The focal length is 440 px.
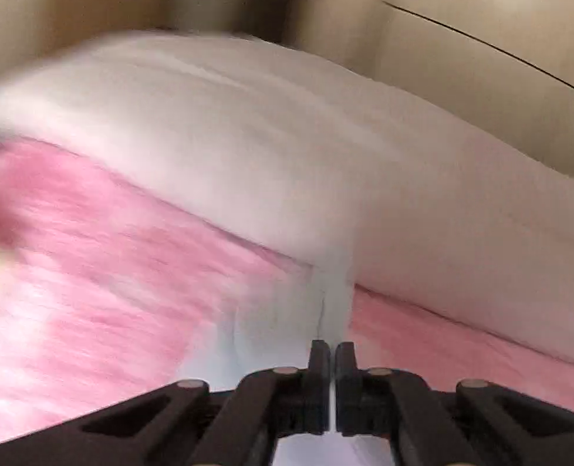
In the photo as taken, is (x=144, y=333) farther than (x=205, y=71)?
No

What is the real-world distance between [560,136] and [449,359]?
1.461m

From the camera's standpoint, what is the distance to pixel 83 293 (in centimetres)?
45.6

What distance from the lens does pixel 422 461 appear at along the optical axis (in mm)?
62

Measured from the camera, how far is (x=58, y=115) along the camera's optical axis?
0.587 m

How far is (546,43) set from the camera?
135.4cm

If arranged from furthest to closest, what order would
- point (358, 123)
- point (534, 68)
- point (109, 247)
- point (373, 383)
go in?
point (534, 68) → point (358, 123) → point (109, 247) → point (373, 383)

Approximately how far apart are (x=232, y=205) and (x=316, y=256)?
0.422 ft

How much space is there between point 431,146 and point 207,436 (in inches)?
28.72

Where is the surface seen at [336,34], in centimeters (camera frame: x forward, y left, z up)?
(151.9, -16.6, 73.8)

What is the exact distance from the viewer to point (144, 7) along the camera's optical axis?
5.864ft

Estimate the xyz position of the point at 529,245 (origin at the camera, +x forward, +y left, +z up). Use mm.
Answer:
(571, -348, -16)

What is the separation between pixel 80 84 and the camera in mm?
613

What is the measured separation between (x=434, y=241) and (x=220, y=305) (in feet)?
0.932

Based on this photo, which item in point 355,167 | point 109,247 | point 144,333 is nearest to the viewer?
point 144,333

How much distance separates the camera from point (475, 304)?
0.551 metres

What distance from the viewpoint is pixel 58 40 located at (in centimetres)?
142.3

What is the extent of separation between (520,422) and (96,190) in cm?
60.7

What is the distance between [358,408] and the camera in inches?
3.93

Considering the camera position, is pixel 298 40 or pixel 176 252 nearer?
pixel 176 252

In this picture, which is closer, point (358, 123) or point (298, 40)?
point (358, 123)

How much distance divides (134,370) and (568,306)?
22.20 inches

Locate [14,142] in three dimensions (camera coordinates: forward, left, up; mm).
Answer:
(624, 456, 153)
